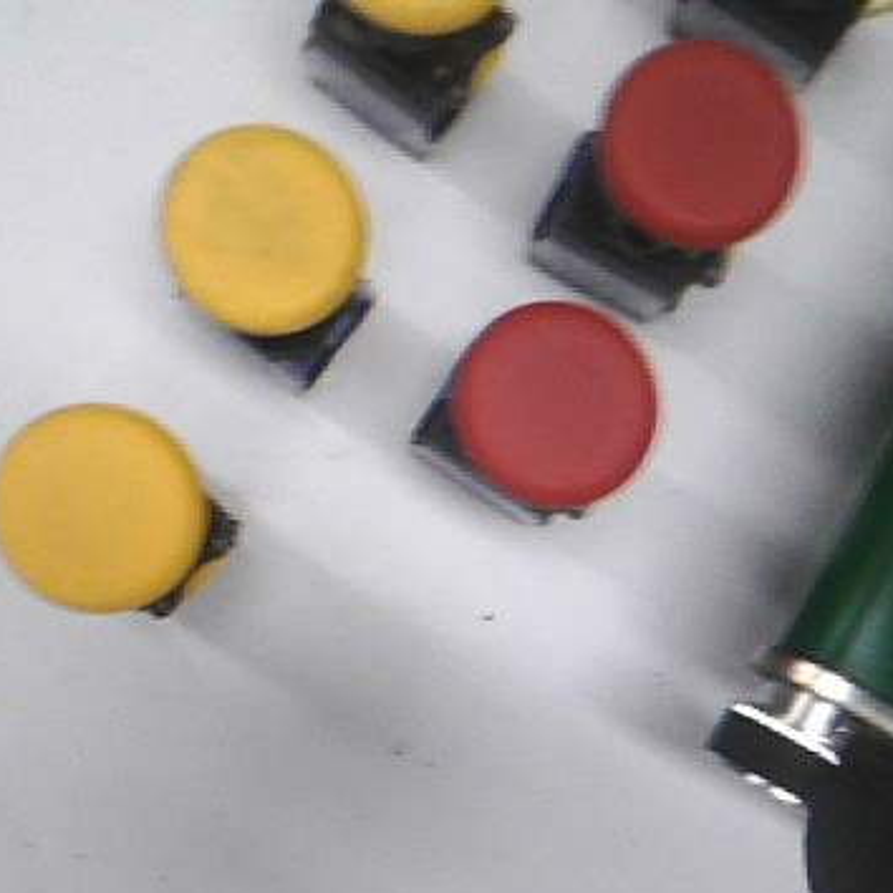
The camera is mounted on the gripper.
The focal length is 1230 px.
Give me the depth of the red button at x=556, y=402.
22.6 cm
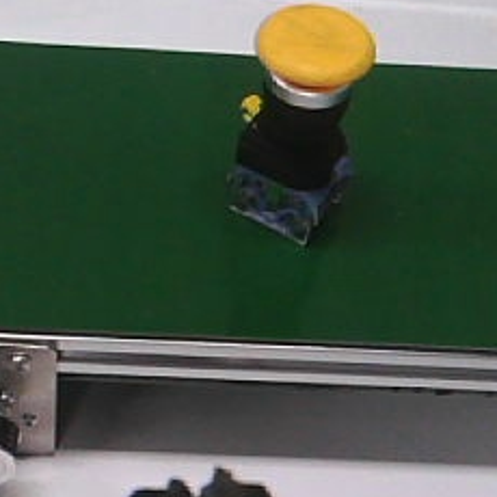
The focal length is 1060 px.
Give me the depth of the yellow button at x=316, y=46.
32.5 cm
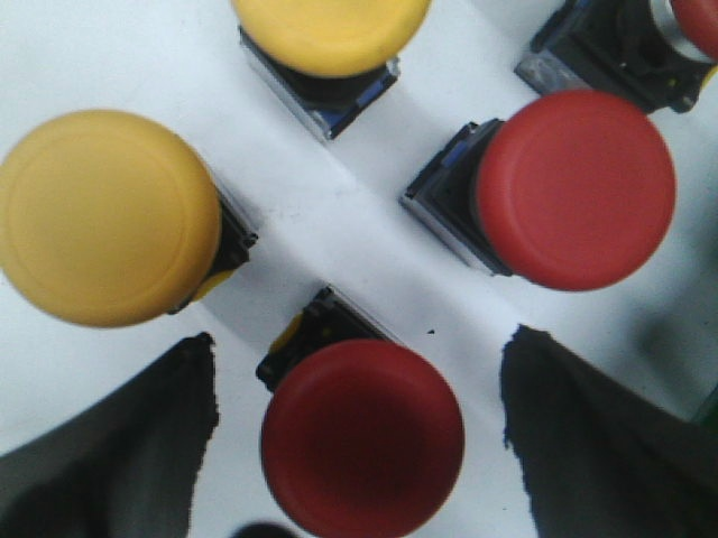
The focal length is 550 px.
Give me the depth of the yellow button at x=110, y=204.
9.4 cm
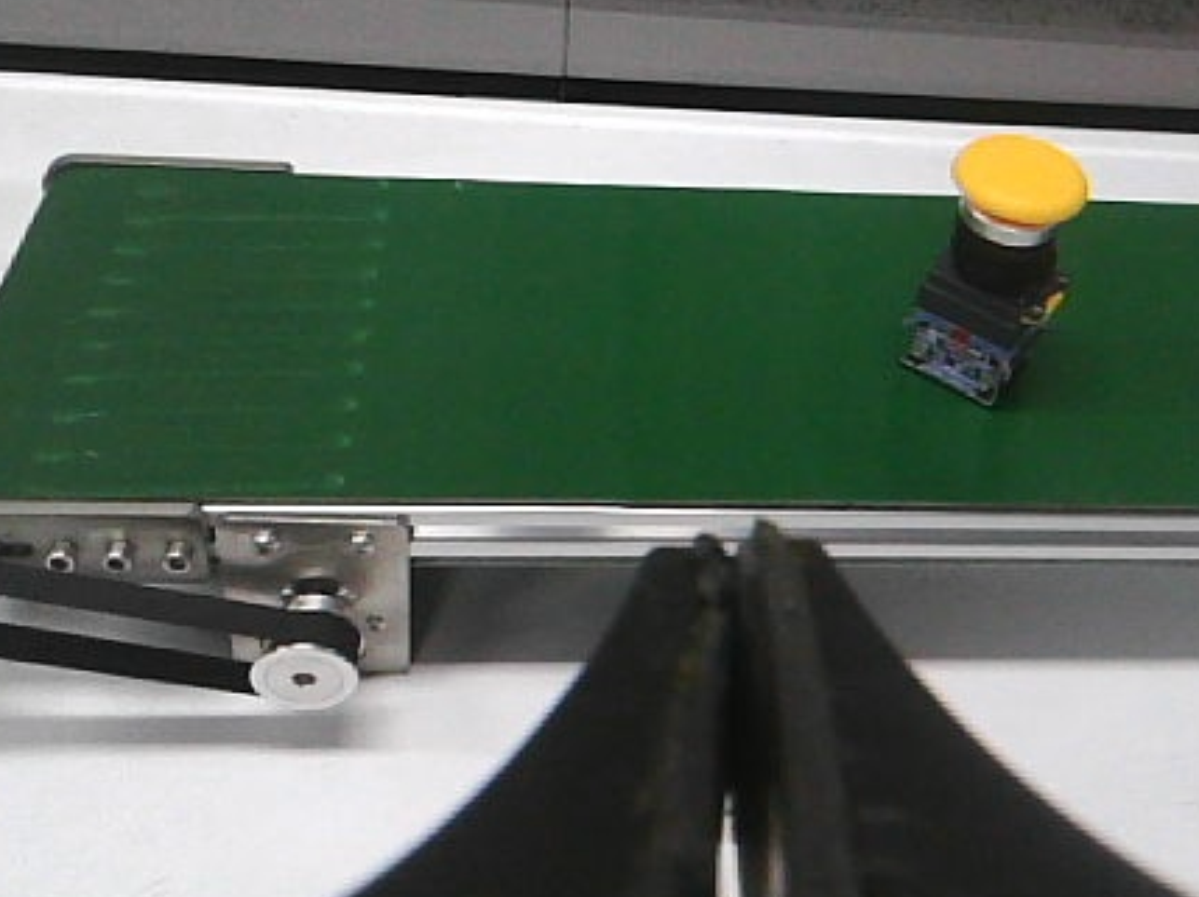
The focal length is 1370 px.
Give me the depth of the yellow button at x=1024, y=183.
38.2 cm
